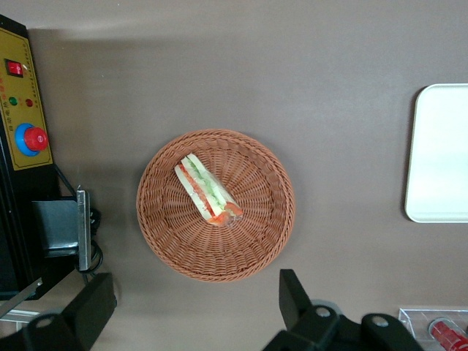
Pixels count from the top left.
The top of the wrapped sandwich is 13.6 centimeters above the work surface.
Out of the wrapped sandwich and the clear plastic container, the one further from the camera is the clear plastic container.
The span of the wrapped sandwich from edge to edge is 5.5 centimeters.
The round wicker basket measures 29.1 centimeters across.
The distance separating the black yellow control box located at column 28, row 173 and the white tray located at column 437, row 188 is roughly 77.1 centimeters.
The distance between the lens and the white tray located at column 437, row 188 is 55.5 centimeters.
